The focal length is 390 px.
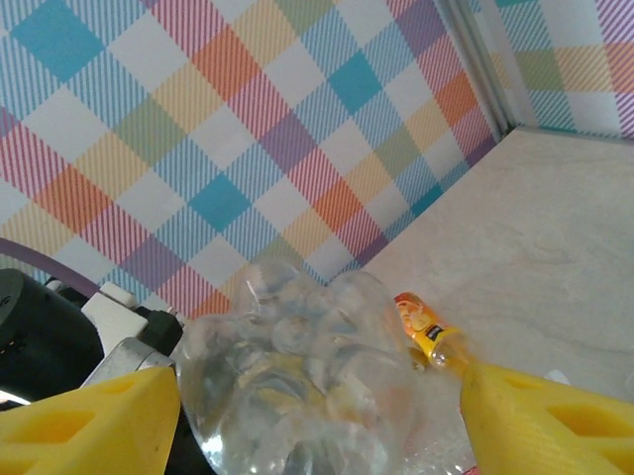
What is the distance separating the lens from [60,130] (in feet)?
2.011

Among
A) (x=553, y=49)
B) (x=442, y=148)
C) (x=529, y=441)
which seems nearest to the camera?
(x=529, y=441)

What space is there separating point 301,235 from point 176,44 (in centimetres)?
41.7

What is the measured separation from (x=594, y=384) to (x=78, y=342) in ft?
1.703

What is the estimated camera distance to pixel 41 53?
1.876 ft

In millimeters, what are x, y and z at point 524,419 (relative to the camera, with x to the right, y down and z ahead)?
(37, 31, 67)

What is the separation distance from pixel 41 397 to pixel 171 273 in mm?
572

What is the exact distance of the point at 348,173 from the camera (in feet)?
2.667

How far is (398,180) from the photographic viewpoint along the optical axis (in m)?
0.864

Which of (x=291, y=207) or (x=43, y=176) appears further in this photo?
(x=291, y=207)

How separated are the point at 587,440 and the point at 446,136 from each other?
0.886 metres

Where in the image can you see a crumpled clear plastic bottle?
(286, 376)

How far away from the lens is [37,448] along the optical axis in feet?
0.194

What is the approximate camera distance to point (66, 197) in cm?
64.9

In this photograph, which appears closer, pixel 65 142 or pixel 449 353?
pixel 449 353

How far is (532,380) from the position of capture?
80 millimetres

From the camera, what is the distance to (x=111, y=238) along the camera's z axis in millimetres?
697

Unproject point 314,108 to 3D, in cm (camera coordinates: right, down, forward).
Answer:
(0.4, -24.8, 73.9)
